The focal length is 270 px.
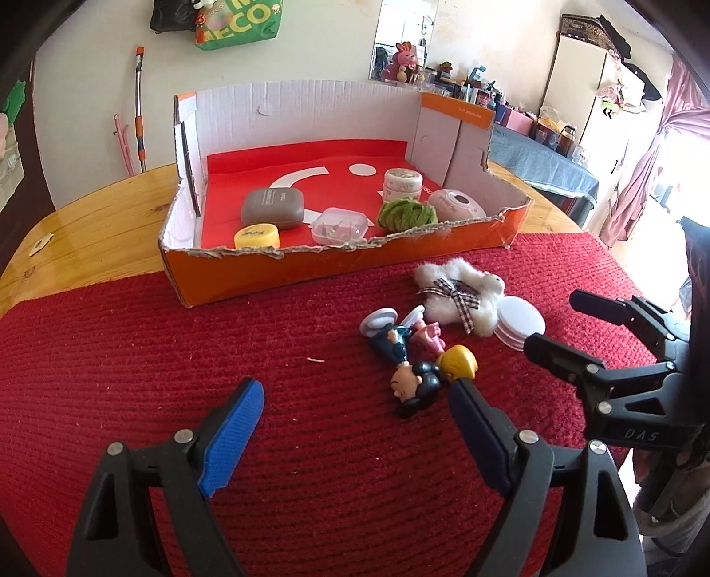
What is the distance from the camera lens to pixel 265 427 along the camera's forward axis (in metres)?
0.11

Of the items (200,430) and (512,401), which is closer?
(200,430)

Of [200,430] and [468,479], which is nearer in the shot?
[200,430]

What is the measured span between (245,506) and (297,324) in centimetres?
9.5

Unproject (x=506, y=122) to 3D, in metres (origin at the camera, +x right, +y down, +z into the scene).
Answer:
(0.784, -0.968, 1.007)

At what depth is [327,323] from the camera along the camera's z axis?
0.14 m

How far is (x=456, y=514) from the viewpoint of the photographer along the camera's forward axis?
0.09 meters

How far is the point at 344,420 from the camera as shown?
113 mm

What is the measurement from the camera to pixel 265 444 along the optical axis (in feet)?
0.33

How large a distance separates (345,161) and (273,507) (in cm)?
33.3

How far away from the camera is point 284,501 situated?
87 mm

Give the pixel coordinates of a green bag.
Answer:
(239, 23)

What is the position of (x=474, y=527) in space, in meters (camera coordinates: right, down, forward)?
(0.052, 0.097, 0.082)

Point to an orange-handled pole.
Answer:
[138, 112]

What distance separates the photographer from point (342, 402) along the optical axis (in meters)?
0.12

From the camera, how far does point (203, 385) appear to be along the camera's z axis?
11.3 centimetres

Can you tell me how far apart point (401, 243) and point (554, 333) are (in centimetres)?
13.3

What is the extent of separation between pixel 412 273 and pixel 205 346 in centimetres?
13.6

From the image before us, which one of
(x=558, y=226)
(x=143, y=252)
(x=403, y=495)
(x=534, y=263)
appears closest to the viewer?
(x=403, y=495)
